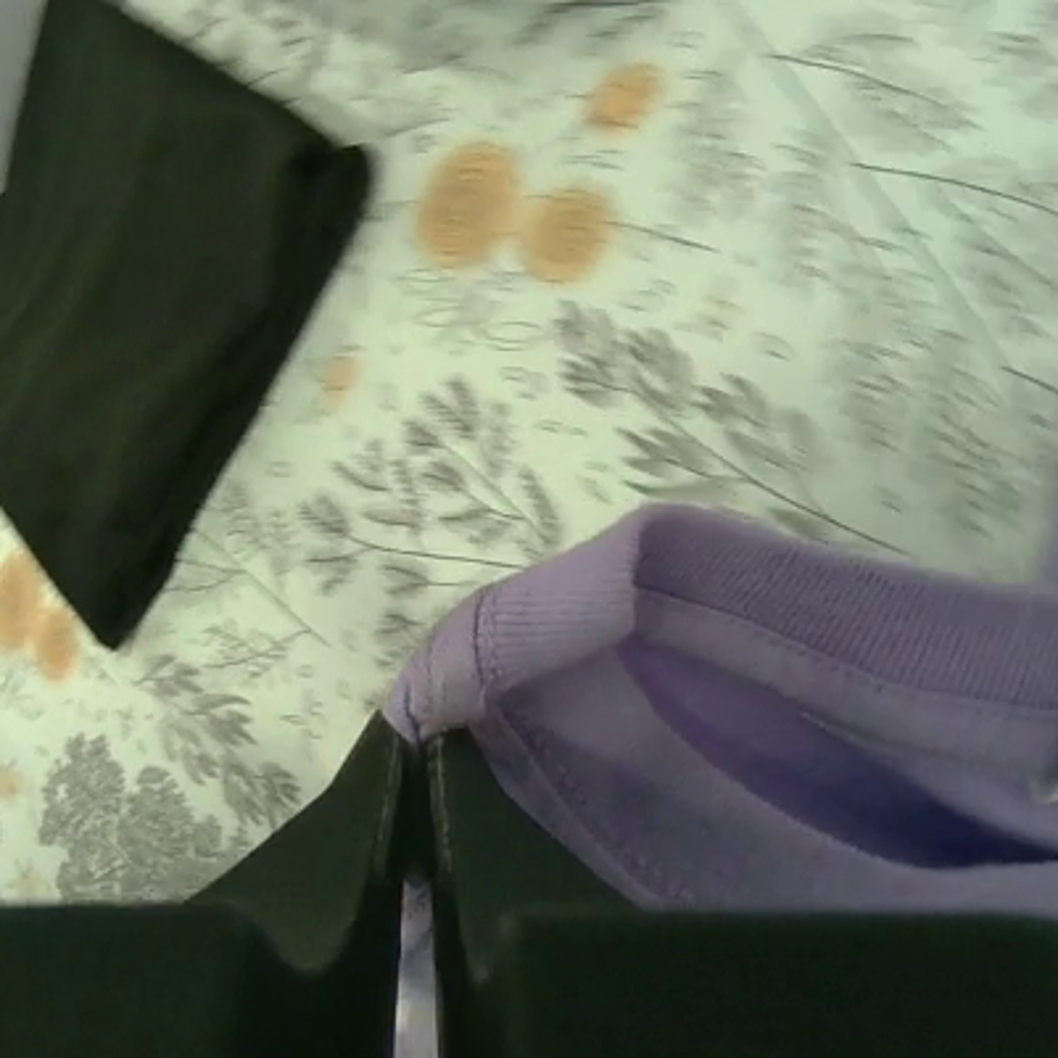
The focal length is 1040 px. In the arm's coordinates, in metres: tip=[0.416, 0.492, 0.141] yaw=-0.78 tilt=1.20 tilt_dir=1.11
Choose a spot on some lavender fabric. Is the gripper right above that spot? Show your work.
Lavender fabric: at (753, 716)
Going straight down, the gripper lands at: (747, 761)
Offset right in the picture ≈ 0.032 m
Offset up in the picture ≈ 0.003 m
Picture right, in the arm's axes = (cos(yaw), sin(yaw)) = (cos(-0.78), sin(-0.78)) = (0.711, -0.703)
Picture up, in the arm's axes = (-sin(yaw), cos(yaw)) = (0.703, 0.711)
Move = offset right * picture right + offset up * picture up = 0.032 * (0.711, -0.703) + 0.003 * (0.703, 0.711) = (0.025, -0.020) m
New position = tip + move = (0.416, 0.492) + (0.025, -0.020) = (0.441, 0.472) m
Distance to move = sqrt(0.025^2 + (-0.020)^2) = 0.032 m
Lined up (within 0.02 m)? 0.032 >= 0.02, so no
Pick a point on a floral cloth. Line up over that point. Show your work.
Floral cloth: at (782, 238)
Going straight down, the gripper lands at: (747, 761)
Offset right in the picture ≈ 0.019 m
Offset up in the picture ≈ 0.123 m
Picture right, in the arm's axes = (cos(yaw), sin(yaw)) = (cos(-0.78), sin(-0.78)) = (0.711, -0.703)
Picture up, in the arm's axes = (-sin(yaw), cos(yaw)) = (0.703, 0.711)
Move = offset right * picture right + offset up * picture up = 0.019 * (0.711, -0.703) + 0.123 * (0.703, 0.711) = (0.100, 0.074) m
New position = tip + move = (0.416, 0.492) + (0.100, 0.074) = (0.516, 0.566) m
Distance to move = sqrt(0.100^2 + 0.074^2) = 0.124 m
Lined up already (within 0.02 m)? 0.124 >= 0.02, so no
